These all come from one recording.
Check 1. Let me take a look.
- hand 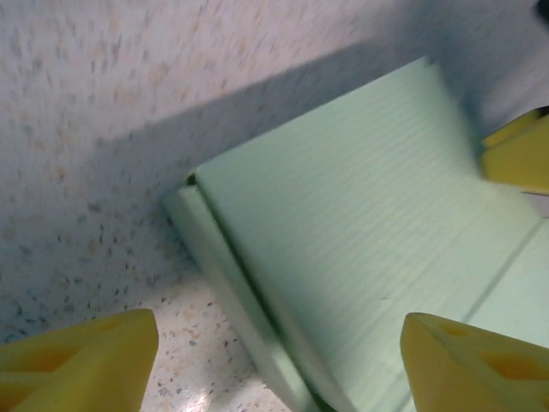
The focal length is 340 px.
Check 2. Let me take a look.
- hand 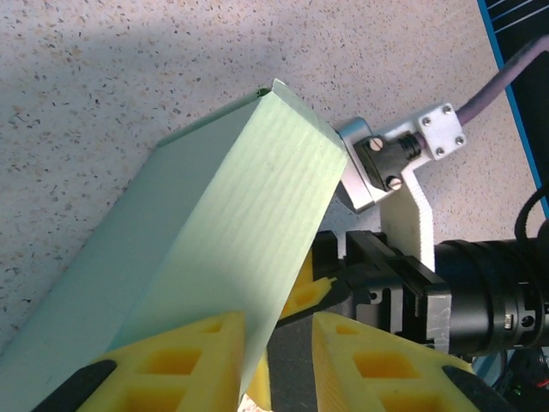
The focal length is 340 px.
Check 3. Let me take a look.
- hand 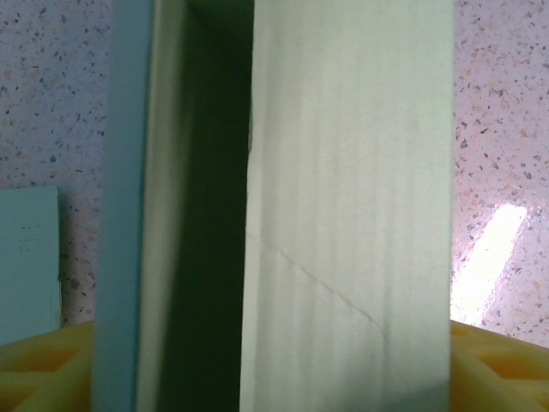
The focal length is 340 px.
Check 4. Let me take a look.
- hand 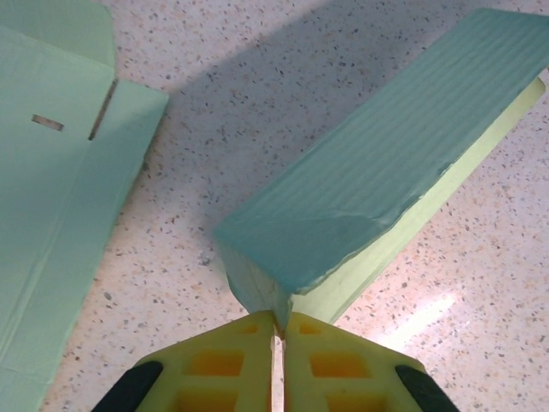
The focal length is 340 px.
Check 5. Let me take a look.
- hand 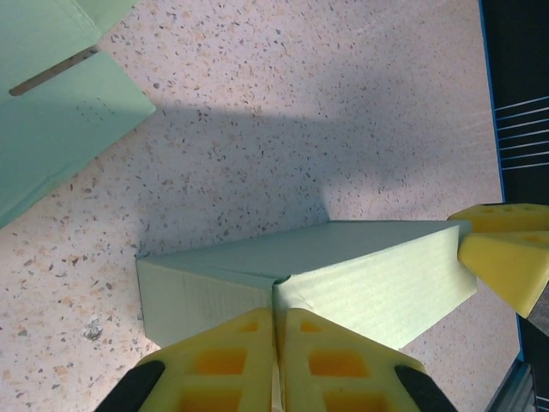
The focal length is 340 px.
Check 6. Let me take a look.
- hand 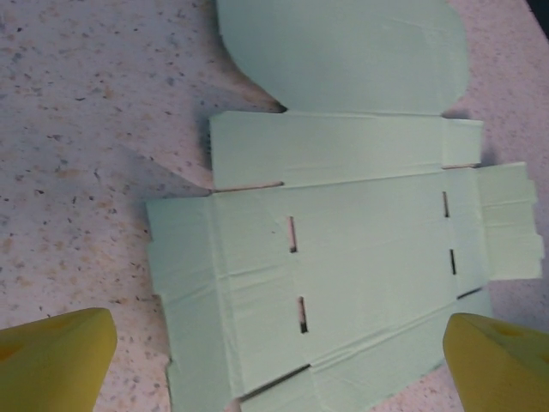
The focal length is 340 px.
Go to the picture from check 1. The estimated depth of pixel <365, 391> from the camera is 0.108 meters.
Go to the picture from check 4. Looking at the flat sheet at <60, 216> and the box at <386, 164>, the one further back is the flat sheet.
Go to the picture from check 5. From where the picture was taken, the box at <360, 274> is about 0.115 meters away.
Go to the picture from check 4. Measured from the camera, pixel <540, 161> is 0.249 meters away.
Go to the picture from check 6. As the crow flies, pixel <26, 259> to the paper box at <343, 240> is 0.159 meters.
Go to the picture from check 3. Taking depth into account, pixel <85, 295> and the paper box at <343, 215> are 0.154 meters apart.
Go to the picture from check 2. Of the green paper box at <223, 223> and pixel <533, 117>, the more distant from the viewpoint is pixel <533, 117>.
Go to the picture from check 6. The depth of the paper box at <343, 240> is 0.207 meters.
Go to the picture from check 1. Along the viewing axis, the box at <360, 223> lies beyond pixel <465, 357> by 0.061 meters.
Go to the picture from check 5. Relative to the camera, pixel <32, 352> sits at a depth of 0.134 meters.
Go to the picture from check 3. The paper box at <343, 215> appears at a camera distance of 0.057 meters.
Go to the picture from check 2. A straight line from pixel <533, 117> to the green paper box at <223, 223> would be 0.612 meters long.
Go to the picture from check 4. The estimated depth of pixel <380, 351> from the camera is 0.067 meters.
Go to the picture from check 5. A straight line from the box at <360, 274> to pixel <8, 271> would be 0.136 meters long.
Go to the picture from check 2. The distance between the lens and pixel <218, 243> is 0.085 meters.
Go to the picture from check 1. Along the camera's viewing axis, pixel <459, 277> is 0.138 meters out.
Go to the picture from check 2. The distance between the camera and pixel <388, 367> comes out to 0.070 meters.
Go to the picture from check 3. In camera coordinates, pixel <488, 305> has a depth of 0.158 meters.
